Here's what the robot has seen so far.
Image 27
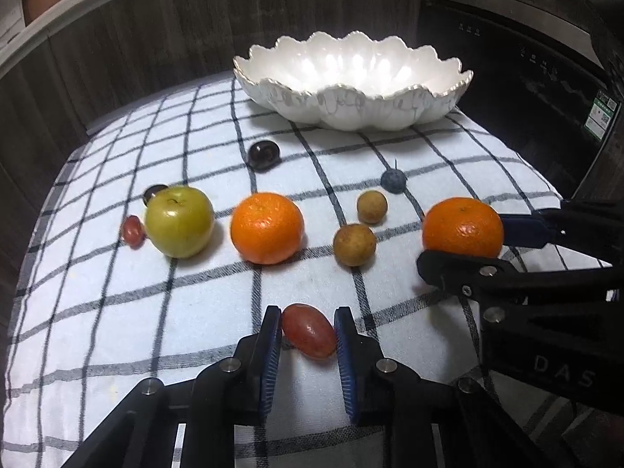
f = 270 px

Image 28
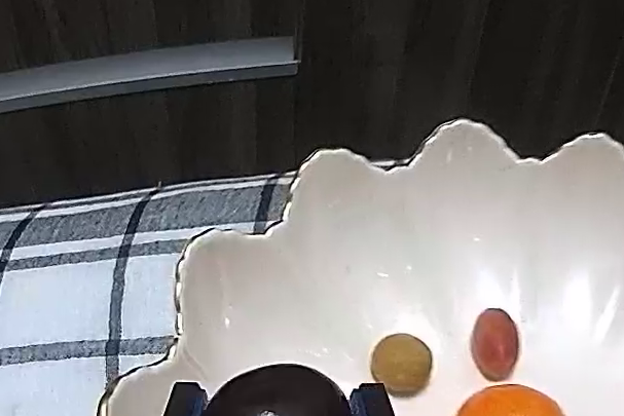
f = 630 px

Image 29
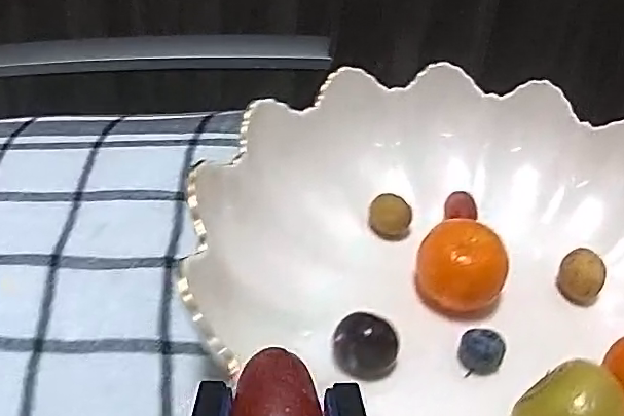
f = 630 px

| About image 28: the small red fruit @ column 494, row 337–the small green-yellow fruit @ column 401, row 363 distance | 4 centimetres |
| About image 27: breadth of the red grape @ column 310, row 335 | 2 centimetres |
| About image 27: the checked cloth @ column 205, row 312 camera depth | 15 centimetres |
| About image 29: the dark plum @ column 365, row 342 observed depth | 26 centimetres |
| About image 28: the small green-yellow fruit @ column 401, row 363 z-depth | 23 centimetres |
